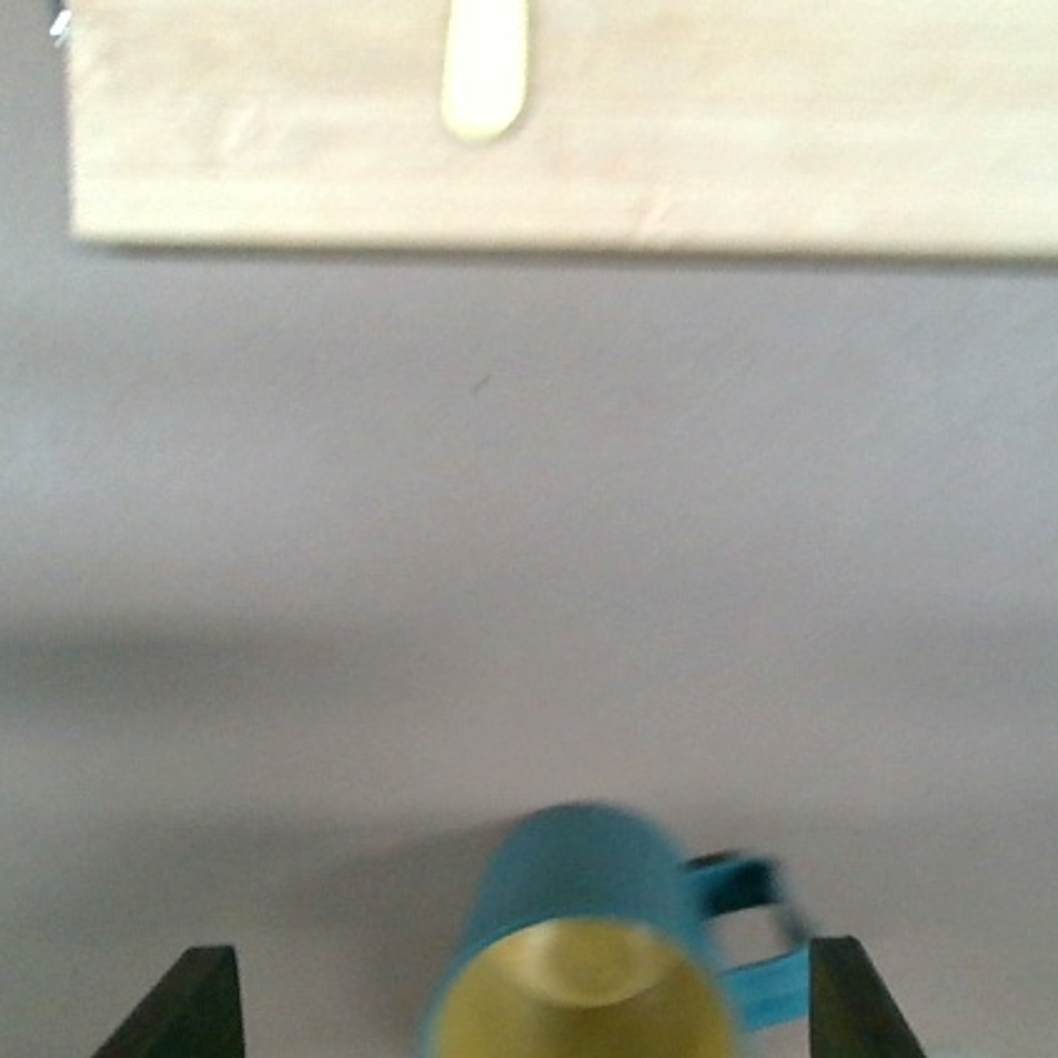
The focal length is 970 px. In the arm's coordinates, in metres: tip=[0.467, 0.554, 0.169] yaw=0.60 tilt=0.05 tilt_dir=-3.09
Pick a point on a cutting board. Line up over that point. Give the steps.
Cutting board: at (692, 126)
Spot straight below the gripper: (577, 733)
Offset right in the picture ≈ 0.039 m
Offset up in the picture ≈ 0.194 m
Picture right, in the arm's axes = (cos(yaw), sin(yaw)) = (cos(0.60), sin(0.60)) = (0.825, 0.565)
Picture up, in the arm's axes = (-sin(yaw), cos(yaw)) = (-0.565, 0.825)
Move = offset right * picture right + offset up * picture up = 0.039 * (0.825, 0.565) + 0.194 * (-0.565, 0.825) = (-0.077, 0.182) m
Target = tip + move = (0.467, 0.554) + (-0.077, 0.182) = (0.390, 0.736) m
Distance to move = sqrt((-0.077)^2 + 0.182^2) = 0.198 m
Lined up before the move (within 0.02 m)? 0.198 >= 0.02, so no
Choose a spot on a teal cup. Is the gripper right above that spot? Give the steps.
Teal cup: at (592, 1021)
Spot straight below the gripper: (577, 733)
Offset right in the picture ≈ 0.005 m
Offset up in the picture ≈ -0.095 m
Picture right, in the arm's axes = (cos(yaw), sin(yaw)) = (cos(0.60), sin(0.60)) = (0.825, 0.565)
Picture up, in the arm's axes = (-sin(yaw), cos(yaw)) = (-0.565, 0.825)
Move = offset right * picture right + offset up * picture up = 0.005 * (0.825, 0.565) + (-0.095) * (-0.565, 0.825) = (0.058, -0.076) m
Target = tip + move = (0.467, 0.554) + (0.058, -0.076) = (0.525, 0.478) m
Distance to move = sqrt(0.058^2 + (-0.076)^2) = 0.096 m
Lined up (within 0.02 m)? 0.096 >= 0.02, so no
